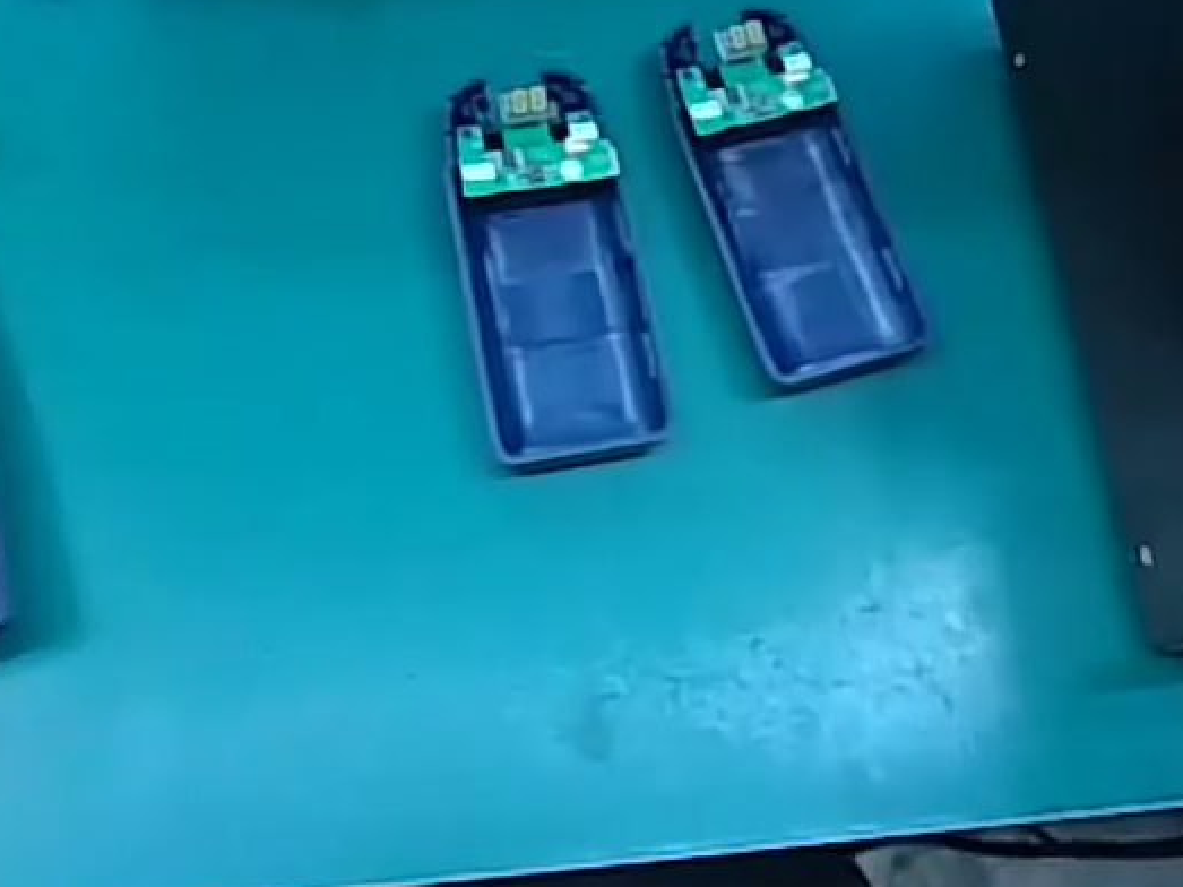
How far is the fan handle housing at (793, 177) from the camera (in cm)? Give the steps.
Edge pixels: (724, 23), (853, 375)
Actual size ≈ 9.8 cm
Apparent size = √((853 - 724)² + (375 - 23)²) = 375 px
Focal length ≈ 1370 px
Depth = focal length × actual size / apparent size = 1370 × 9.8 / 375 = 35.8 cm
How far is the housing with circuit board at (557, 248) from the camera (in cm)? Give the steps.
Edge pixels: (517, 83), (587, 463)
Actual size ≈ 9.9 cm
Apparent size = √((587 - 517)² + (463 - 83)²) = 386 px
Depth = focal length × actual size / apparent size = 1370 × 9.9 / 386 = 35.1 cm
